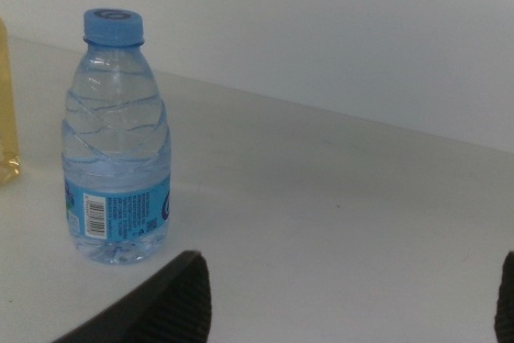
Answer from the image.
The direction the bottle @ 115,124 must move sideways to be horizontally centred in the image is right.
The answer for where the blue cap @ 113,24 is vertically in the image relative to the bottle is up.
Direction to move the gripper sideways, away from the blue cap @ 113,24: right.
